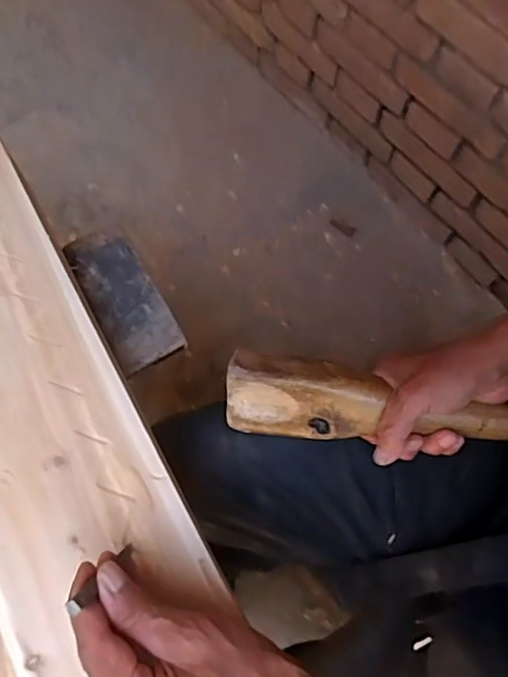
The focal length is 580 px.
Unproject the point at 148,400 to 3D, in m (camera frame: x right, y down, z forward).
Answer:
(-0.185, 0.107, 1.026)

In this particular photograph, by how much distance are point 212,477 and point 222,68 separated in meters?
1.265

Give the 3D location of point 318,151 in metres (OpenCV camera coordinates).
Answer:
(0.145, -0.421, 1.288)

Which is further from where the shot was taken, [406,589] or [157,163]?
[157,163]

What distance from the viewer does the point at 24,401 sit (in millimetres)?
430

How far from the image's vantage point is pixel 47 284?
45.5cm

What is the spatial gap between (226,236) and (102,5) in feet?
2.644

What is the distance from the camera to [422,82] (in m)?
0.952

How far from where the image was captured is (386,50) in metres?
0.999

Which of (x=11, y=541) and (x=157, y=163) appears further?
(x=157, y=163)

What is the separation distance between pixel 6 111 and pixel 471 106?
3.405ft

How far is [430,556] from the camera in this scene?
47.7 centimetres

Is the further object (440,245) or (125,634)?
(440,245)

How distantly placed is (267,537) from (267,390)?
0.144 metres

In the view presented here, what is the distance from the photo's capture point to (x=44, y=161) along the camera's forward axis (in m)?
1.240

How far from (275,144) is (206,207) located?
23.5cm

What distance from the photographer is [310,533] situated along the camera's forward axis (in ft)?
1.712

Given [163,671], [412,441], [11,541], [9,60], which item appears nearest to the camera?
[163,671]

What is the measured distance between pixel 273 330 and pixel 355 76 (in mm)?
515

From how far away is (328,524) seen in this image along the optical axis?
20.29 inches

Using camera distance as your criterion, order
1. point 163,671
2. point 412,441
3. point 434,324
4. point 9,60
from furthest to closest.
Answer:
1. point 9,60
2. point 434,324
3. point 412,441
4. point 163,671

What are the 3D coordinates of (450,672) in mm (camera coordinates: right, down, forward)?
(148, 250, 454)

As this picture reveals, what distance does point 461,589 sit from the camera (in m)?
0.447
